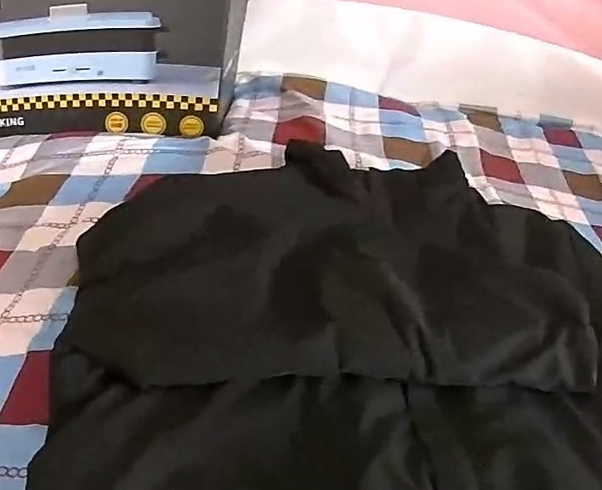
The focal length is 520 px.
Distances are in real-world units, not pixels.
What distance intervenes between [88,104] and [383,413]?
577 mm

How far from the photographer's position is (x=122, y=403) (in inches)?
11.90

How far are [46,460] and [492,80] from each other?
2.848ft

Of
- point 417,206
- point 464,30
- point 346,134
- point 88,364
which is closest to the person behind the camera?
point 88,364

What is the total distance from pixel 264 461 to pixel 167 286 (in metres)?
0.14

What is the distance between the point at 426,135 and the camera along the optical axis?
0.77m

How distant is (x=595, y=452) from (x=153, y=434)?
297 millimetres

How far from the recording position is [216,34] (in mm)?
605

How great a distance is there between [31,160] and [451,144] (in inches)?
23.22

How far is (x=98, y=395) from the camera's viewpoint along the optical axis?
0.31 metres

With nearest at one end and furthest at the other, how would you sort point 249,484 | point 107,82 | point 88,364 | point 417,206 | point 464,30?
point 249,484, point 88,364, point 417,206, point 107,82, point 464,30

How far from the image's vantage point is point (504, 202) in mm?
660

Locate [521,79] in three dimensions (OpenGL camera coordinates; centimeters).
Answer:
(37.2, 31.4, -84.8)

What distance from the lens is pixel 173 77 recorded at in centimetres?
64.5

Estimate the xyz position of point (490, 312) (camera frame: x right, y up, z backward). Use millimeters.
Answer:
(143, -48, -376)

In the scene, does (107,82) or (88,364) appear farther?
(107,82)

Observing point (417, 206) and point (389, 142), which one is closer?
point (417, 206)

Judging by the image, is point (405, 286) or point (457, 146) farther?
point (457, 146)

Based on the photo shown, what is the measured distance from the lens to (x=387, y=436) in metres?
0.30

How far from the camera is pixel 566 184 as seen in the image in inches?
29.71

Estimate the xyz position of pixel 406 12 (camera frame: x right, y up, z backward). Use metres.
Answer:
(0.154, 0.392, -0.795)

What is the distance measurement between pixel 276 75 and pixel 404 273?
53.4 cm

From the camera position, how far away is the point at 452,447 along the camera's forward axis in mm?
296
